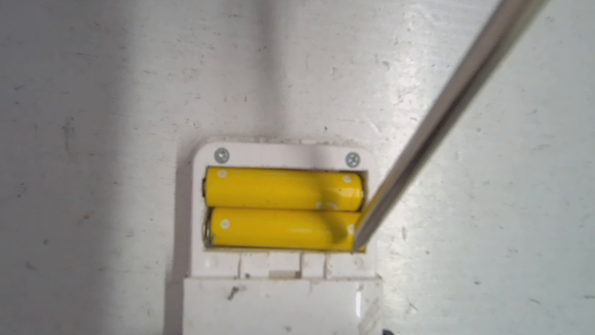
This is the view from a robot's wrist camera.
How far does the yellow battery at pixel column 271, row 188 lie from the point of view of this shot? Round it. Answer in a sentence.
From the viewpoint of this photo, the yellow battery at pixel column 271, row 188 is 8 centimeters away.
How long does the yellow battery at pixel column 271, row 188 measure from end to end? Round it. Answer in a sentence.
The object referred to as the yellow battery at pixel column 271, row 188 is roughly 4 centimeters long.
